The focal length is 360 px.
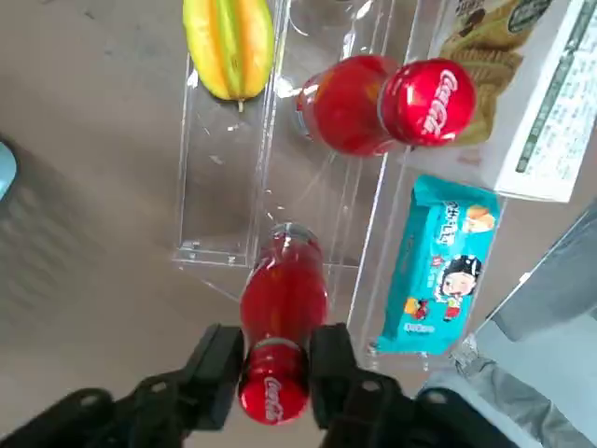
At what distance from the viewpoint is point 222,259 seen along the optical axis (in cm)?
39.3

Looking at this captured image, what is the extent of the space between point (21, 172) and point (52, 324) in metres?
0.16

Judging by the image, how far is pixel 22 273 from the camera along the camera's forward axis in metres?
0.37

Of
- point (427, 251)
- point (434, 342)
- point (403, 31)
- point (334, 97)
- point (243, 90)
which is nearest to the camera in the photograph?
point (334, 97)

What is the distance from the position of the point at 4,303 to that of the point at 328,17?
438 mm

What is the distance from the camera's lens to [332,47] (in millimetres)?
349

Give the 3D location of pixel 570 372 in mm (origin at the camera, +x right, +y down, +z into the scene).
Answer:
(771, 416, 1026)

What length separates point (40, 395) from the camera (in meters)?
0.41

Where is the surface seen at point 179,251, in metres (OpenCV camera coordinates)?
(-0.130, 0.025, 0.384)

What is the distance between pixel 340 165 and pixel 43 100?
0.942 feet

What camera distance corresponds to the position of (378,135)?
15.5 centimetres

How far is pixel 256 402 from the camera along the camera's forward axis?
0.12 metres

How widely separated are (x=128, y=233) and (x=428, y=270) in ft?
0.98

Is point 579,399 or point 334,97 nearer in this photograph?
point 334,97

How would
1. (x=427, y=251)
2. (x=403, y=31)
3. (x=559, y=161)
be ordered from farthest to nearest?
(x=403, y=31)
(x=427, y=251)
(x=559, y=161)

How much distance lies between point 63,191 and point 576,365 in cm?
128.9

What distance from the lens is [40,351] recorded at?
1.293 ft

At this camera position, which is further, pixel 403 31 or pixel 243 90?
pixel 403 31

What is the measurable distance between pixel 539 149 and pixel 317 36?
0.27 metres

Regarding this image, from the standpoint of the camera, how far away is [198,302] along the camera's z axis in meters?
0.41

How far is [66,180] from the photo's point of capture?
34.8cm

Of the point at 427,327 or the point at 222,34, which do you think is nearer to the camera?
the point at 427,327

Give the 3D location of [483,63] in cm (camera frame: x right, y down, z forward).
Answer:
(8.3, -7.5, 16.2)
